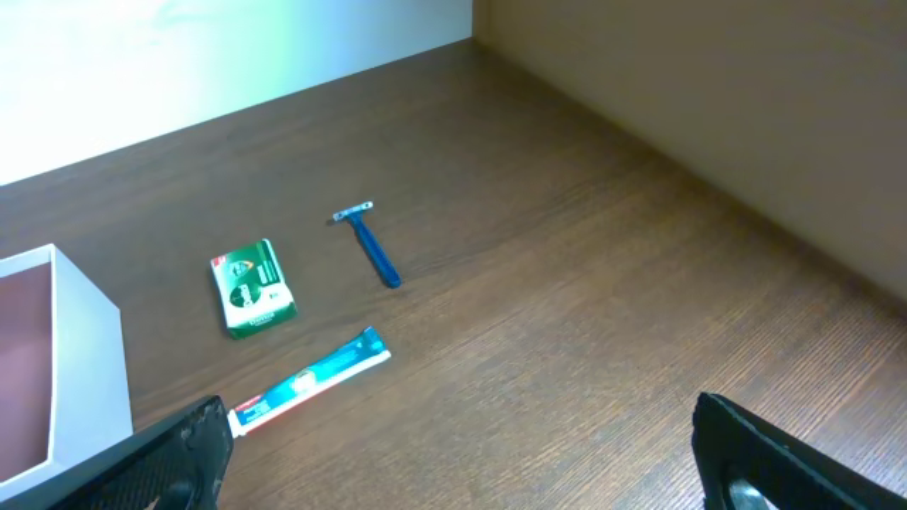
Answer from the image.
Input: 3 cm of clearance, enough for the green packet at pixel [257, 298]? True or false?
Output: false
